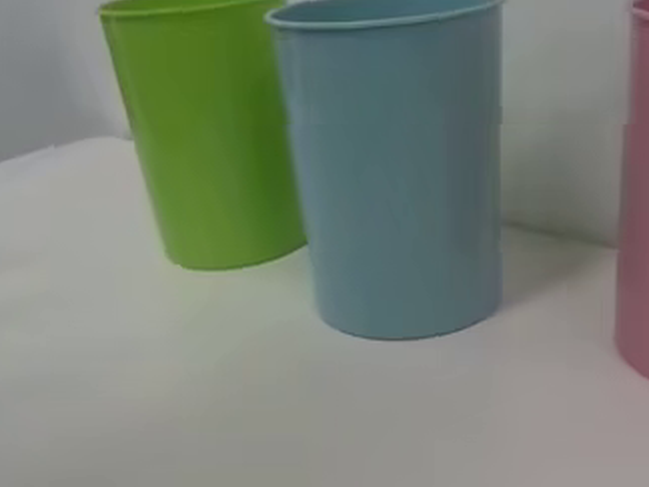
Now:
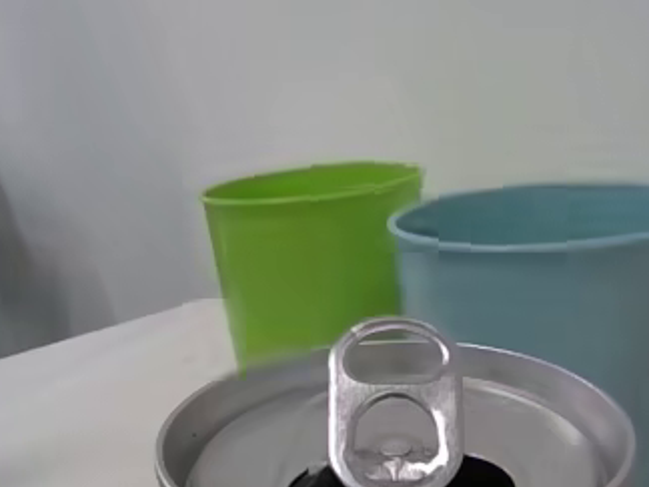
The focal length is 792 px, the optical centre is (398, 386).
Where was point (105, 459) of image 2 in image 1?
[24, 260]
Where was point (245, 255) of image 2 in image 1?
[143, 59]
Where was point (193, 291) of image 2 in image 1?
[70, 134]
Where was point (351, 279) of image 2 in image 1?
[234, 78]
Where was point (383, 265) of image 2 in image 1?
[259, 67]
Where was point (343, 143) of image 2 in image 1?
out of view
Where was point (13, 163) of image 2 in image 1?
out of view
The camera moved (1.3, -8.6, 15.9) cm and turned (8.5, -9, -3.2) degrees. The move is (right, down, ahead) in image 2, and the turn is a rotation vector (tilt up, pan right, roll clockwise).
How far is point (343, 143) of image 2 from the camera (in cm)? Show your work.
Match in image 1: out of view, so can't triangulate
Depth ≈ 79.9 cm
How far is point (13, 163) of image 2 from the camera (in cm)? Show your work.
Match in image 1: out of view, so can't triangulate
Depth ≈ 171.3 cm
